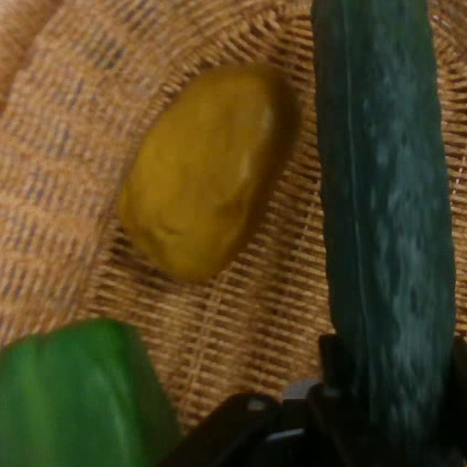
Question: Horizontal position check: is the yellow vegetable right or left of the green pepper in the image?
A. left
B. right
Answer: B

Question: is the yellow vegetable less than 0.03 m across
A. No
B. Yes
Answer: A

Question: The yellow vegetable is the goal: which vertical direction on screen gets the green pepper there?
A. up
B. down
Answer: A

